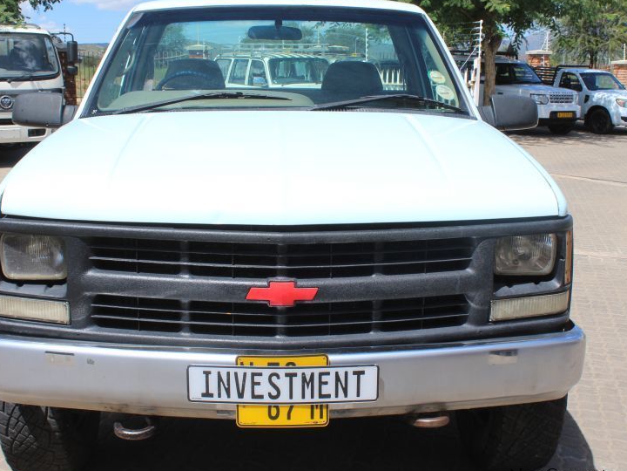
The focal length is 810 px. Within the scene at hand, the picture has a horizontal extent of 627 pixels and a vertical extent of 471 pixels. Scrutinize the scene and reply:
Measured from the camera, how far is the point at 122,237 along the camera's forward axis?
102 inches

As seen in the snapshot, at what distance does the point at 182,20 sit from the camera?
169 inches

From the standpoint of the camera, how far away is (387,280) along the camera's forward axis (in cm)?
263

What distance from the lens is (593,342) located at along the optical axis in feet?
17.1

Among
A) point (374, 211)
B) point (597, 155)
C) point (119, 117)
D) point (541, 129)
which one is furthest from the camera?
point (541, 129)

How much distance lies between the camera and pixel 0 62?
1355 cm

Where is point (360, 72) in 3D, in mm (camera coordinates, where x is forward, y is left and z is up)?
(4071, -239, 819)

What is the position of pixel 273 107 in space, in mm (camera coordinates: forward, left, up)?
(3646, 179, 577)

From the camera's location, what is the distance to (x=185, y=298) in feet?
8.51

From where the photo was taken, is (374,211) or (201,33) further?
(201,33)

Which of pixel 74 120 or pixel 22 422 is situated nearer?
pixel 22 422

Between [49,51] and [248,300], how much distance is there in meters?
12.7

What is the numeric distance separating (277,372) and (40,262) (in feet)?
2.87

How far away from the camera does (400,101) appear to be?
3.84 metres

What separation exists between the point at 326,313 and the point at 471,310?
485mm

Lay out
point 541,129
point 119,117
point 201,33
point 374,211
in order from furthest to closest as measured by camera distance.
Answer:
1. point 541,129
2. point 201,33
3. point 119,117
4. point 374,211

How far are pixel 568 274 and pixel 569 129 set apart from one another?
20309mm

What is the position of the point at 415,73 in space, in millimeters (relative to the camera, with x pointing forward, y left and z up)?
(4275, -541, 854)

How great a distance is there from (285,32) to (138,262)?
2045mm

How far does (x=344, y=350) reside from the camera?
8.56 ft

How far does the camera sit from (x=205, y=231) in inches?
100

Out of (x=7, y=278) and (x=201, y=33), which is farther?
(x=201, y=33)

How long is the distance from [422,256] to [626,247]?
628 cm
